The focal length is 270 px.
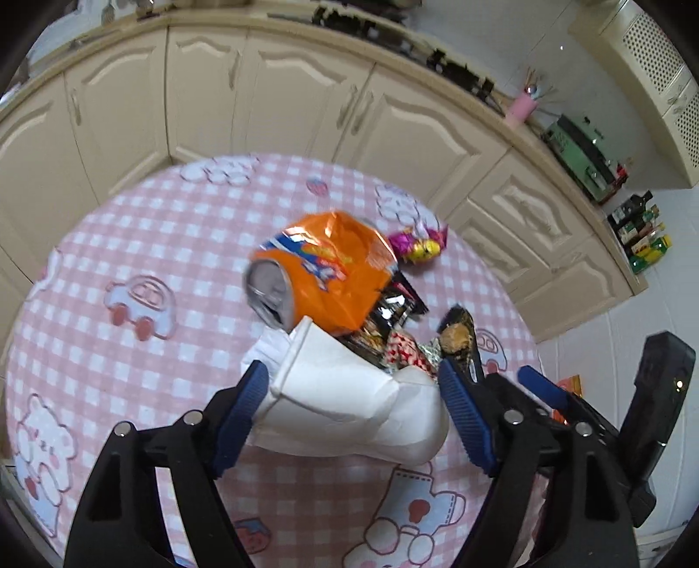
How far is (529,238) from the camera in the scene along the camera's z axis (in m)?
0.715

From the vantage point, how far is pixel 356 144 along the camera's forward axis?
703 mm

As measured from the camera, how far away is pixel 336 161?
771mm

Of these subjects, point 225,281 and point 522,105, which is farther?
point 522,105

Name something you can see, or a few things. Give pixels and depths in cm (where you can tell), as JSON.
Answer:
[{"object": "crushed white paper cup", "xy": [349, 393], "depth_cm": 10.7}, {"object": "round table", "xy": [130, 227], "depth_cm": 16.7}, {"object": "crushed orange soda can", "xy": [323, 275]}, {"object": "magenta candy wrapper", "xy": [419, 244], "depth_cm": 21.9}]

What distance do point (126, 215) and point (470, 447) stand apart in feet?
0.941

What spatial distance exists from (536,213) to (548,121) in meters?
0.549

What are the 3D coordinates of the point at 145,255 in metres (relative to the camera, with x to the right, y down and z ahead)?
(-0.162, -0.029, 0.164)

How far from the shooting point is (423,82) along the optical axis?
48.8 centimetres

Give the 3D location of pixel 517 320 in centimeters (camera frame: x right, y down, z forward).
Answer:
(19.7, 3.3, 27.5)

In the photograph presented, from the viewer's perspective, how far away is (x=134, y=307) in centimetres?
14.7

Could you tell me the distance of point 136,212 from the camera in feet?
0.572

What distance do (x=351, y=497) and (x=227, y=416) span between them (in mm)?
127

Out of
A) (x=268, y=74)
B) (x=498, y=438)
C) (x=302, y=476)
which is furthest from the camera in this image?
(x=268, y=74)

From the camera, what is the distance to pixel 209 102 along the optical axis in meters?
0.682

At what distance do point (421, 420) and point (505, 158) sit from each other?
717 millimetres

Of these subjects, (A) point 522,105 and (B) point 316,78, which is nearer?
(B) point 316,78

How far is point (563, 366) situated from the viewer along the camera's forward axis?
0.880 meters
